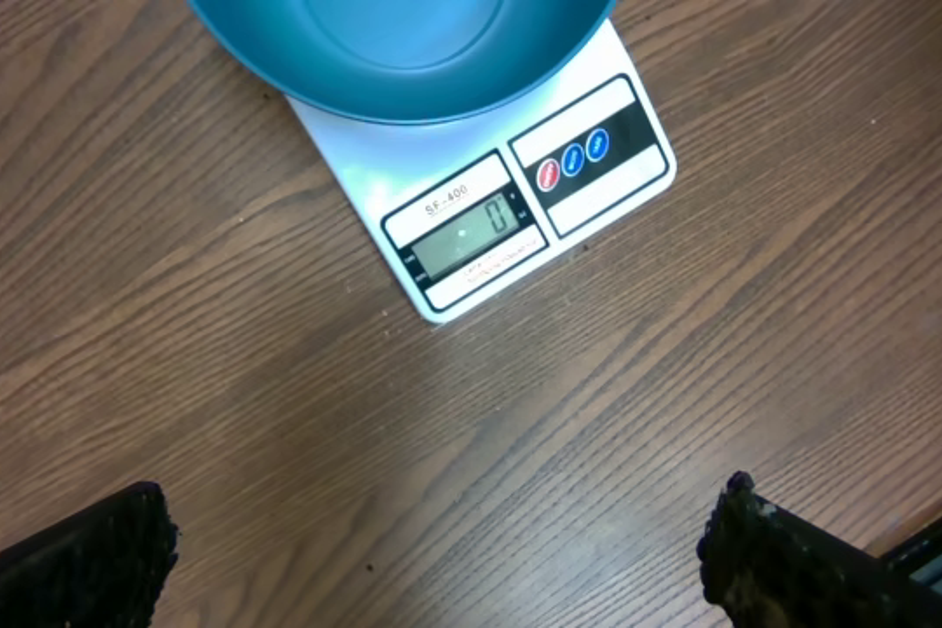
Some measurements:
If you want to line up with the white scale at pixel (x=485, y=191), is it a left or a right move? I'd say right.
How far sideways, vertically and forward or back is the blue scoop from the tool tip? The move is 2.4 cm to the left, 6.2 cm up and 21.0 cm forward.
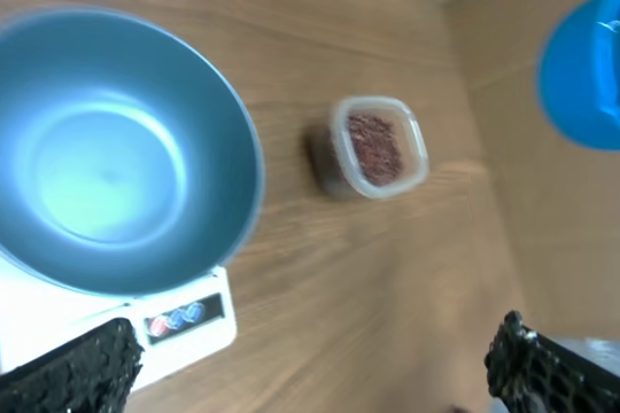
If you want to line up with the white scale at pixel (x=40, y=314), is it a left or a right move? I'd say left.
